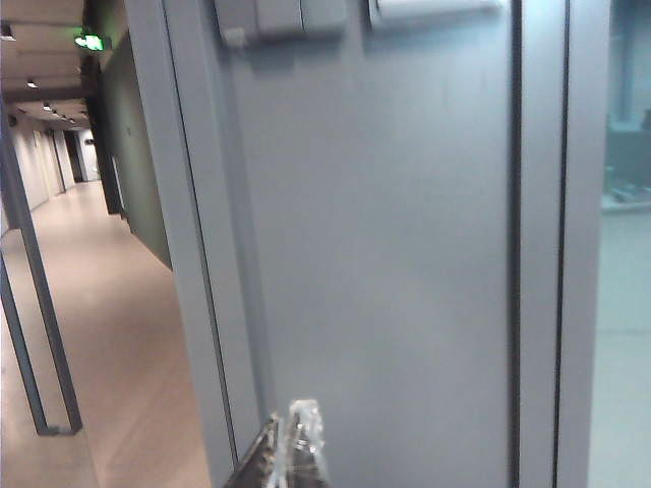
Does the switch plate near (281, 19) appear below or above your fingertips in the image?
Above.

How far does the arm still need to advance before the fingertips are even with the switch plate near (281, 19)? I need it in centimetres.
28 cm.

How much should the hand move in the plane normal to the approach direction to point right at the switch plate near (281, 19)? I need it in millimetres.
Left by 30 mm, up by 47 mm.

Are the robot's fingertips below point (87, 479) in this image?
No.

